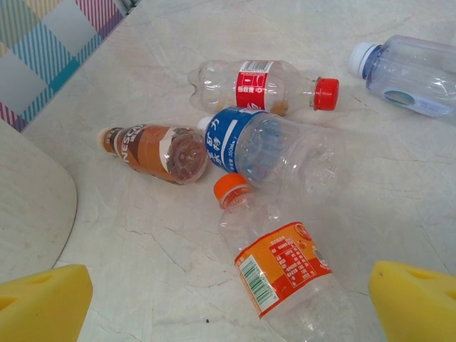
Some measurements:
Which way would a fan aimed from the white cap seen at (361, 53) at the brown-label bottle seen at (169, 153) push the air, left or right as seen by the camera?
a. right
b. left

b. left

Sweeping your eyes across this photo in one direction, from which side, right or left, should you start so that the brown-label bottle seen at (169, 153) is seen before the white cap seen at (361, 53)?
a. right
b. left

b. left

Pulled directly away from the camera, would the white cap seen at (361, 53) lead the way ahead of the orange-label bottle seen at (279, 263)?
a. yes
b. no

a. yes

